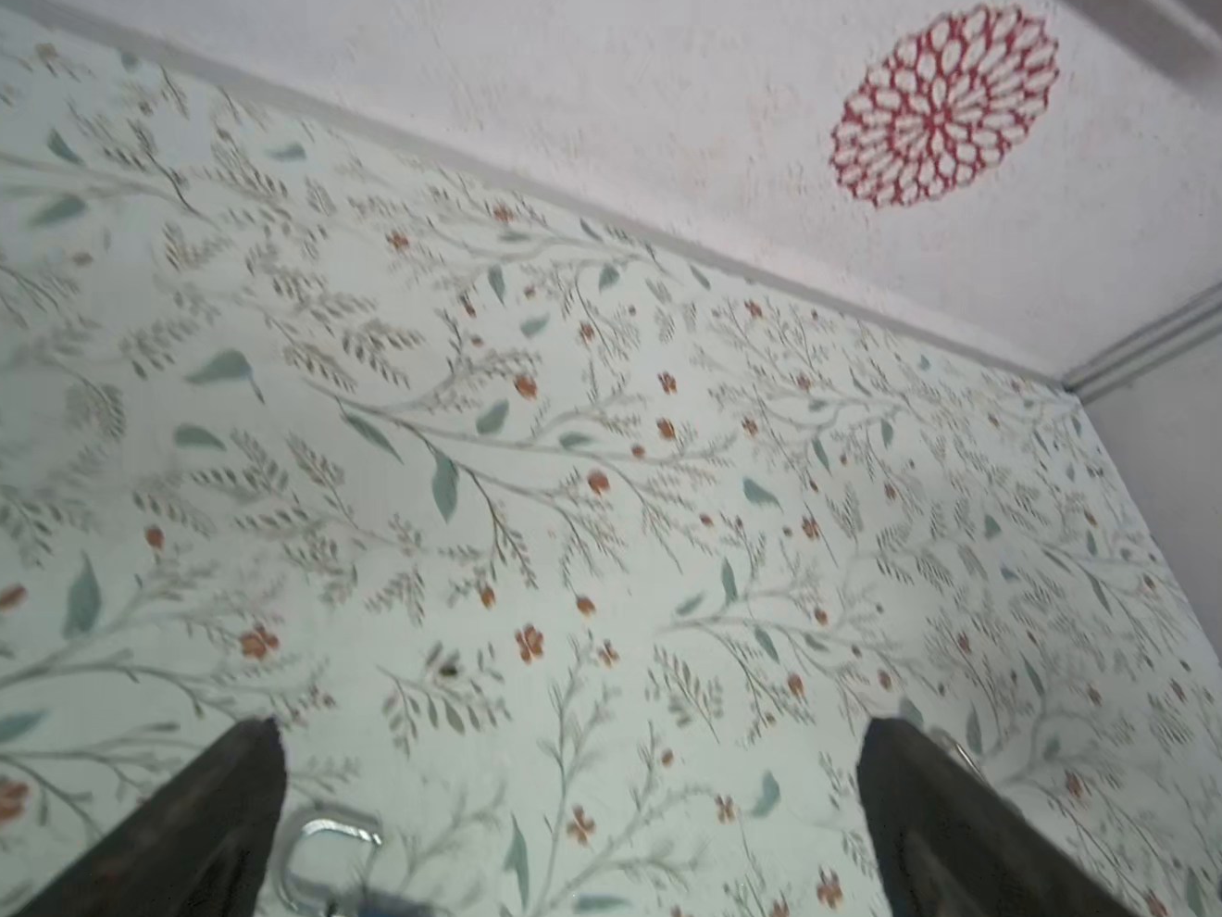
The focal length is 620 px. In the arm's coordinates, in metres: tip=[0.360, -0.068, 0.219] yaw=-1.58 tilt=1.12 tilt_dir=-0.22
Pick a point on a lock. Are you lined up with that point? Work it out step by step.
Lock: pixel (350, 914)
Going straight down, the gripper lands at: (353, 828)
Gap right in the image ≈ 0.004 m
Gap up in the image ≈ -0.027 m
Image right, in the arm's axes = (cos(yaw), sin(yaw)) = (cos(-1.58), sin(-1.58)) = (-0.009, -1.000)
Image up, in the arm's axes = (-sin(yaw), cos(yaw)) = (1.000, -0.009)
Move = gap right × image right + gap up × image up = 0.004 × (-0.009, -1.000) + (-0.027) × (1.000, -0.009) = (-0.027, -0.004) m
New position = tip + move = (0.360, -0.068) + (-0.027, -0.004) = (0.333, -0.072) m
Distance to move = √((-0.027)² + (-0.004)²) = 0.027 m
Lined up (within 0.02 m)? 0.027 ≥ 0.02, so no
